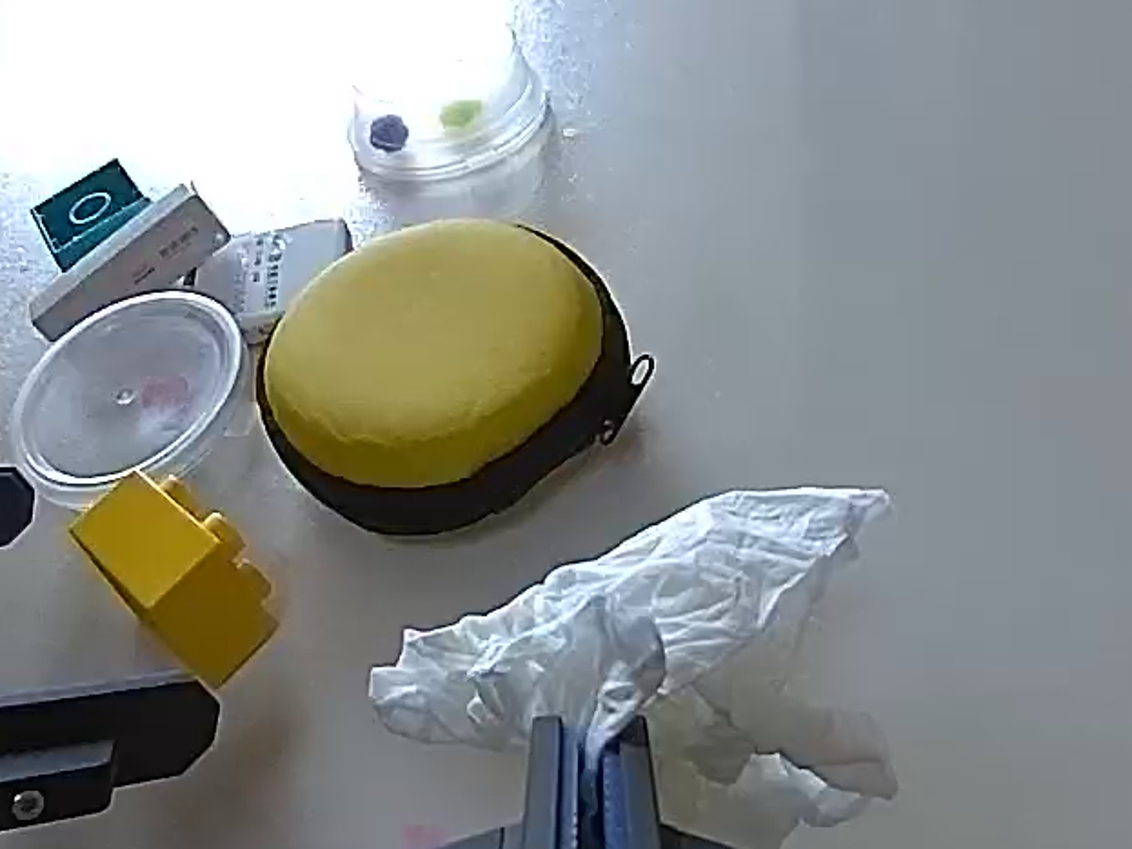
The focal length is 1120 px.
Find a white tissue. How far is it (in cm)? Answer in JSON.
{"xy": [682, 624], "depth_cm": 12.9}
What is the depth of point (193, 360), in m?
0.247
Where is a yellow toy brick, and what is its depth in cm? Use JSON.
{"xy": [146, 535], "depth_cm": 20.3}
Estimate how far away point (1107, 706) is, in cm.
18.8
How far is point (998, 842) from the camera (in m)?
0.177
